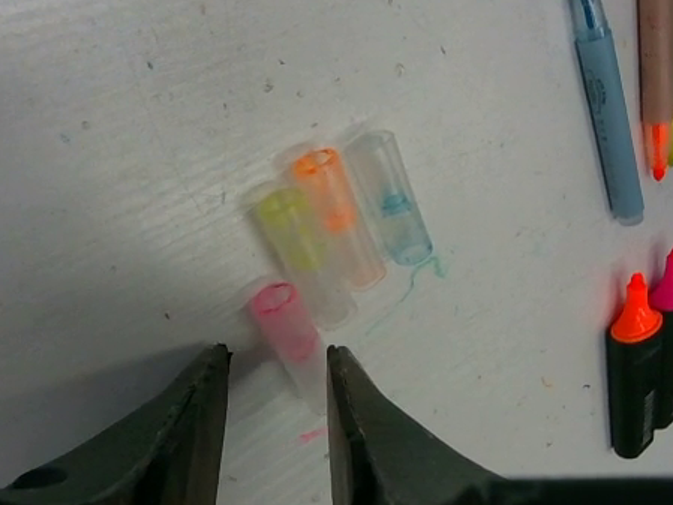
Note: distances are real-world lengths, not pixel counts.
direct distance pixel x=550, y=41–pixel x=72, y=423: 18.4 centimetres
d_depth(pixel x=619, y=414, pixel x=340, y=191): 11.3 centimetres
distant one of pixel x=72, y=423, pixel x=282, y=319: pixel x=282, y=319
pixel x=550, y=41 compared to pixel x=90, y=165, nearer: pixel x=90, y=165
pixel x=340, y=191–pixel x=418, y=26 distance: 5.2 centimetres
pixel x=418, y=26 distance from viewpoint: 16.4 centimetres
